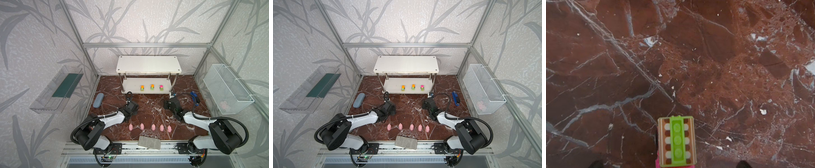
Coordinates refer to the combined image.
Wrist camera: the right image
**Question:** How far from pixel 750,35 is pixel 680,152, in cm? Roughly is fine.
**Answer:** Approx. 13 cm

**Question:** Could you estimate how much farther pixel 750,35 is from the camera than the pink-and-green truck at 676,149, in cm? Roughly is fine.
**Answer:** Approx. 7 cm

**Question:** Need depth of pixel 680,152 from the camera. Give it in cm. Roughly is fine.
**Answer:** Approx. 12 cm

**Question:** What's the length of the vector from pixel 682,40 to the pink-and-green truck at 676,149, in cm? Roughly is fine.
**Answer:** Approx. 10 cm

**Question:** Need the farther of pixel 682,40 and pixel 614,159 from the camera.
**Answer:** Pixel 682,40

